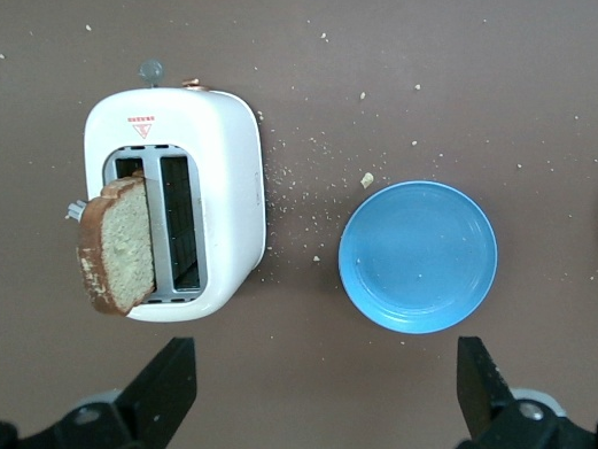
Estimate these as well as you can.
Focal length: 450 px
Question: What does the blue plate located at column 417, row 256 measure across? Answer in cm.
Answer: I'd put it at 20.0 cm.

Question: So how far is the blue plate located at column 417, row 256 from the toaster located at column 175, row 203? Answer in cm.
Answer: Around 30.1 cm.

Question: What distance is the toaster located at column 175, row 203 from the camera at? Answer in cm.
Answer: 43.1 cm from the camera.

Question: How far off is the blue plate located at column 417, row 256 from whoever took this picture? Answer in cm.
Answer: The camera is 57.3 cm from the blue plate located at column 417, row 256.

